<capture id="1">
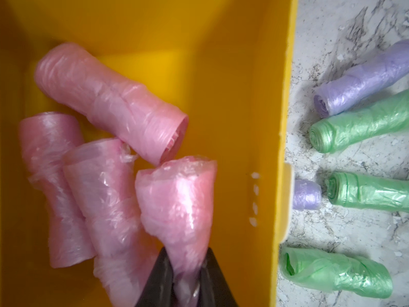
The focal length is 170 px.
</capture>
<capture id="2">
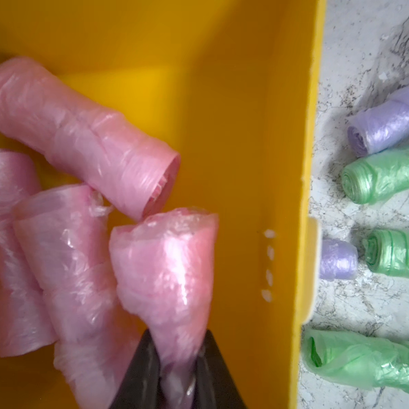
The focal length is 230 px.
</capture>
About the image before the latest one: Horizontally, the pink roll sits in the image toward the left.
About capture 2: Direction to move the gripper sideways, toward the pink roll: left.
